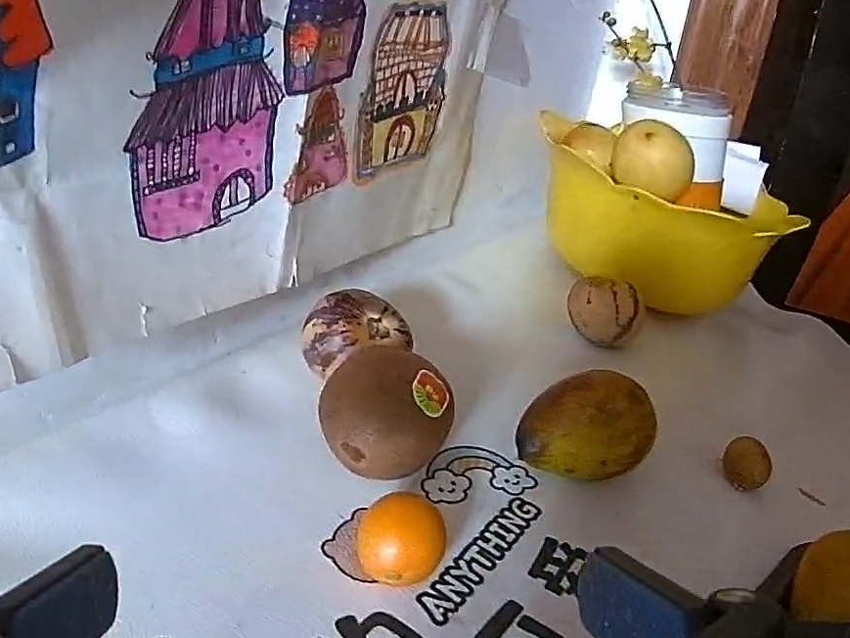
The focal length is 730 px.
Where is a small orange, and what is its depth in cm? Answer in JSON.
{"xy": [400, 537], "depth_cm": 25.7}
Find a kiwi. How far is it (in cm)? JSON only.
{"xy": [385, 413], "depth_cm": 29.1}
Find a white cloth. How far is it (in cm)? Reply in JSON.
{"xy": [146, 511], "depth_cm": 27.5}
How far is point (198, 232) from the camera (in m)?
0.314
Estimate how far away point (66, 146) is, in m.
0.244
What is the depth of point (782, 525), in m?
0.331
